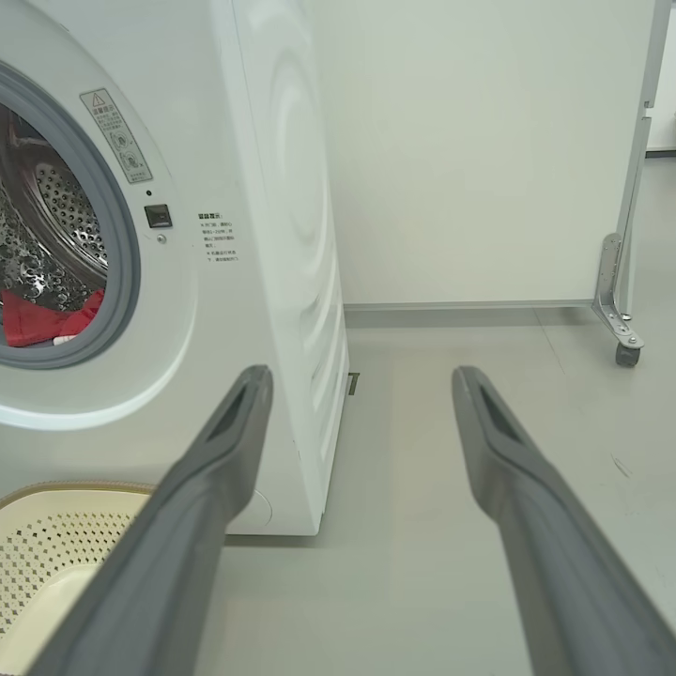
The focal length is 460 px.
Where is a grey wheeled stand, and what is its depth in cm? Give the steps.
Location: (605, 308)
Opposite edges: (602, 246), (625, 365)
Size in pixels = √((625 - 602)² + (365 - 246)²) = 121 px
Physical size ≈ 25.4 cm
Depth = focal length · physical size / size in pixels = 460 · 25.4 / 121 = 96.6 cm
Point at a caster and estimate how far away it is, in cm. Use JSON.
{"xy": [626, 353], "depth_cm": 90.9}
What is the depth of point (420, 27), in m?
0.797
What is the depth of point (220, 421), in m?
0.089
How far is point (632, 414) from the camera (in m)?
0.802
